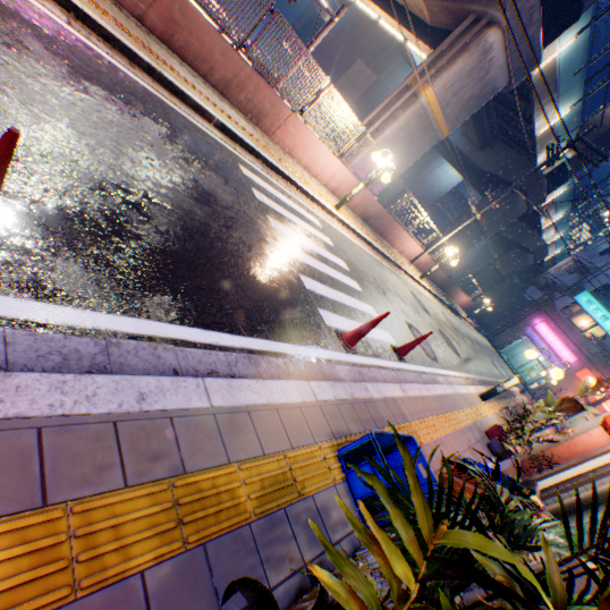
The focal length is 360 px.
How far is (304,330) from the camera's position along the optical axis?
15.9 feet

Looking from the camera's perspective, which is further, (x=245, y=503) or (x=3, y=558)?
(x=245, y=503)

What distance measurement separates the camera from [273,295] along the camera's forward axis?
4.78m

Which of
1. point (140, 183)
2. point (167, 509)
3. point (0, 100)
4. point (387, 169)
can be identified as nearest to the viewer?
point (167, 509)

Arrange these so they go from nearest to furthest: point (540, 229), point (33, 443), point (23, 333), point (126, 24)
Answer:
point (33, 443) < point (23, 333) < point (126, 24) < point (540, 229)

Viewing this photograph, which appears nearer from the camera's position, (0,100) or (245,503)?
(245,503)

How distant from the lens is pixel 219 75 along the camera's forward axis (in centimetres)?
870

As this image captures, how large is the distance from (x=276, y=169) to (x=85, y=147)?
20.7ft

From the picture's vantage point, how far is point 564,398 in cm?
799

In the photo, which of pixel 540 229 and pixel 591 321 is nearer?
pixel 540 229

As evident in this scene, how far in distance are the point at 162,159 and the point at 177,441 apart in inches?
157

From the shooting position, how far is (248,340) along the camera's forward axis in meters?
3.64

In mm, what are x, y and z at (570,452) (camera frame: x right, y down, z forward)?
(4904, 2741, 7041)

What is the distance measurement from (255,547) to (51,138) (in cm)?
366

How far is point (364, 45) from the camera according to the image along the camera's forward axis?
1129 inches

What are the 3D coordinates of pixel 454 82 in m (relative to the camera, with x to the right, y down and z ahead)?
(5.71, -8.62, 14.30)

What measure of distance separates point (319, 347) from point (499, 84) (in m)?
16.4

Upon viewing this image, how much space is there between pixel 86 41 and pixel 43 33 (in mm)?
1059

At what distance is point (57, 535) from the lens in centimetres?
134

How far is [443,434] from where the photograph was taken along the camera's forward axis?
238 inches

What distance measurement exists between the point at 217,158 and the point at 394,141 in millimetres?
11298

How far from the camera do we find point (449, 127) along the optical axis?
1629cm

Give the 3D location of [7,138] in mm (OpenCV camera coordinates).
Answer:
(-1338, -746, 1549)
